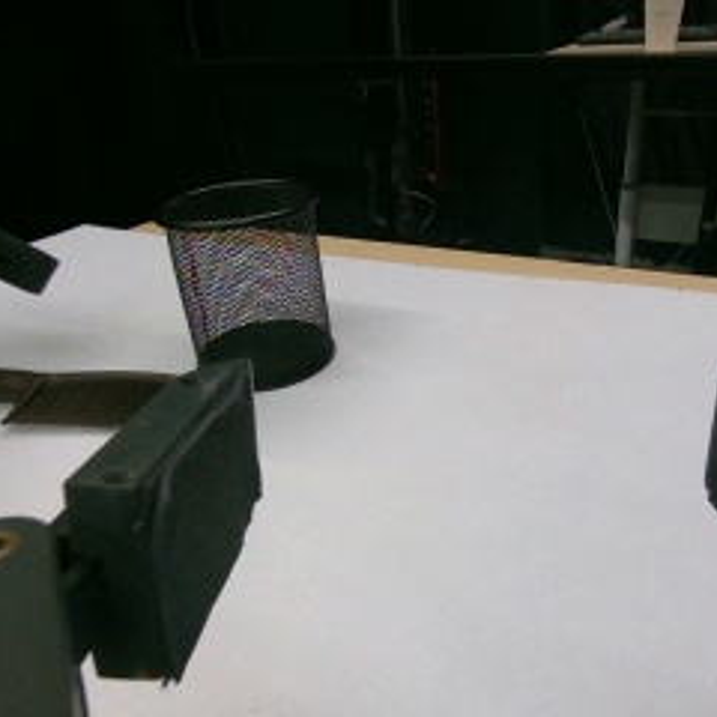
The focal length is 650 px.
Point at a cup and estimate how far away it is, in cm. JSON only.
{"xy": [252, 282], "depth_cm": 33.4}
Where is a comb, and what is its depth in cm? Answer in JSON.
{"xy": [16, 392], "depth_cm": 36.1}
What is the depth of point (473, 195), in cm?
205.8
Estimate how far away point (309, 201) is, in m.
0.344
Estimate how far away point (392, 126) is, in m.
2.028
